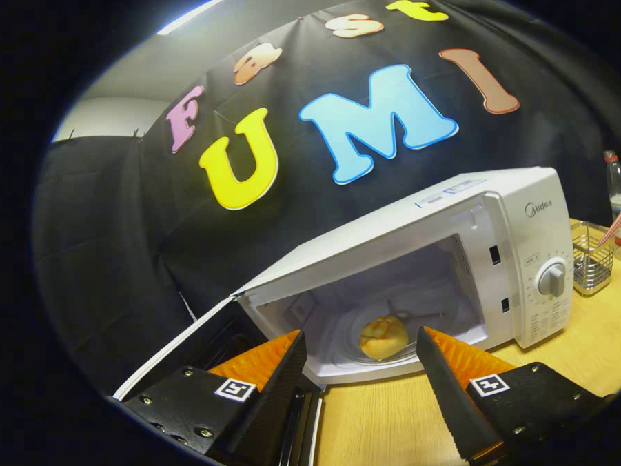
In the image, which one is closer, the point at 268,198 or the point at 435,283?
the point at 435,283

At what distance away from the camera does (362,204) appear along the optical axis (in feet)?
1.85

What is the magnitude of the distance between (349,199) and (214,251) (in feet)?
1.65

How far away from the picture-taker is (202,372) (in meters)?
0.08

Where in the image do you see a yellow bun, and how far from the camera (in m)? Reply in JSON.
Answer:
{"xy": [383, 337], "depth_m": 0.247}

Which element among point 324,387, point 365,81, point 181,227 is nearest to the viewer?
point 324,387

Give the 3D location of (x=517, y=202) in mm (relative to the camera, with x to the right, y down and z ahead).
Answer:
(153, -31, 116)

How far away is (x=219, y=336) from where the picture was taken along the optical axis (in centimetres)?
19.8

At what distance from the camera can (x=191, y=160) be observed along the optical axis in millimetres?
753

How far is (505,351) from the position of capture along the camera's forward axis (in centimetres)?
16.1

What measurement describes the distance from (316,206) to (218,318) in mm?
452

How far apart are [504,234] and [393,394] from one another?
26.0 cm

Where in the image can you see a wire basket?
(592, 258)

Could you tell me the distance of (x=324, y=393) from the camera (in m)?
0.26

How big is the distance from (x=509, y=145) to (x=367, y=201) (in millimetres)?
426

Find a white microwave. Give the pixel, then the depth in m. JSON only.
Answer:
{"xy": [514, 215], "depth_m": 0.120}

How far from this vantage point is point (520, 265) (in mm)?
127

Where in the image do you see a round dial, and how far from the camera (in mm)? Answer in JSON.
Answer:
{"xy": [553, 279], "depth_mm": 108}

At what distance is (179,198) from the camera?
0.78m

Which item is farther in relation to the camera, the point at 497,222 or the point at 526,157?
the point at 526,157

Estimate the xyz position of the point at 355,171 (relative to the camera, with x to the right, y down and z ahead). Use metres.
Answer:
(0.108, -0.182, 0.551)
